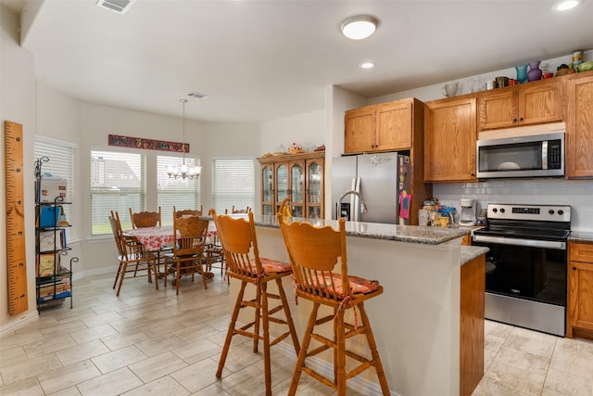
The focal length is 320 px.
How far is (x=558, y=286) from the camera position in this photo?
2816mm

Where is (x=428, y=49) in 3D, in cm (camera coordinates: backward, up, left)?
(-304, 141, -125)

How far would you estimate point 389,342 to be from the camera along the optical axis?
1.88 m

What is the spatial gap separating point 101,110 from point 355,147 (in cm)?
406

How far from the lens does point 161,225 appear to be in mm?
5570

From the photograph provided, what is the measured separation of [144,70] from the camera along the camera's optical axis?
3607 mm

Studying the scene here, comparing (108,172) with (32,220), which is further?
(108,172)

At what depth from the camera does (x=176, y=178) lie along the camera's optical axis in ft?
18.9

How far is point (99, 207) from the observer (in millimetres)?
5160

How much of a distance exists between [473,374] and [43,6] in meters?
3.93

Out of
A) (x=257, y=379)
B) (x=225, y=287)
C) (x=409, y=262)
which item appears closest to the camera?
(x=409, y=262)

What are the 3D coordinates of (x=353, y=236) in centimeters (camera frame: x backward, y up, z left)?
(-194, -24, -34)

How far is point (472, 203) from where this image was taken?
3.72 m

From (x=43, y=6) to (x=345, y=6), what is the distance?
228cm

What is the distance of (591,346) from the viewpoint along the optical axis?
263 centimetres

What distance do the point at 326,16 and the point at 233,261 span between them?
6.47ft

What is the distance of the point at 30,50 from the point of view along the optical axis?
314cm

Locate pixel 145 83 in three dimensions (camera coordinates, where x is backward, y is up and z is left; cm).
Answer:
(-405, 145, 191)

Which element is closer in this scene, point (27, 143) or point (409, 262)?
point (409, 262)

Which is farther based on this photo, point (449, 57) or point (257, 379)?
point (449, 57)

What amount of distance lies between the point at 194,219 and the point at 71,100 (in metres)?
2.66

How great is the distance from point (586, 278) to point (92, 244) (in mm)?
6074

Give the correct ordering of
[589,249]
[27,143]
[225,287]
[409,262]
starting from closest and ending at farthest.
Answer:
[409,262] < [589,249] < [27,143] < [225,287]
